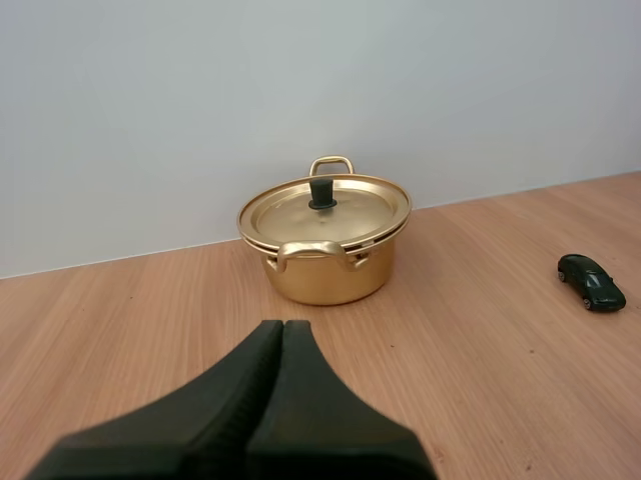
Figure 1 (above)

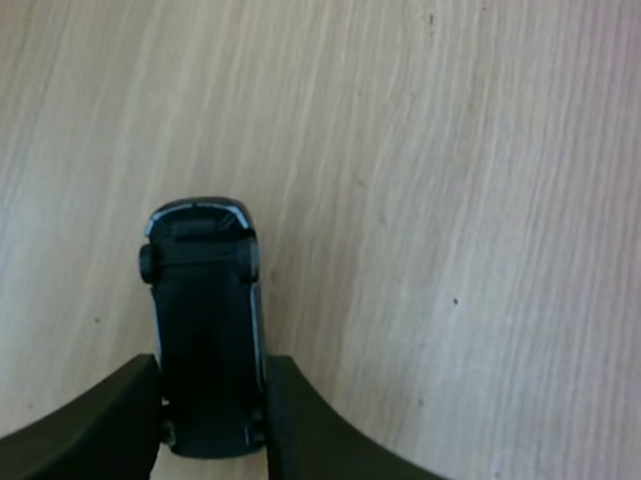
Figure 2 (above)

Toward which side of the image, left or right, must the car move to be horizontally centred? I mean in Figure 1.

left

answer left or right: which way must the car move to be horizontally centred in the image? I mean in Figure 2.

right

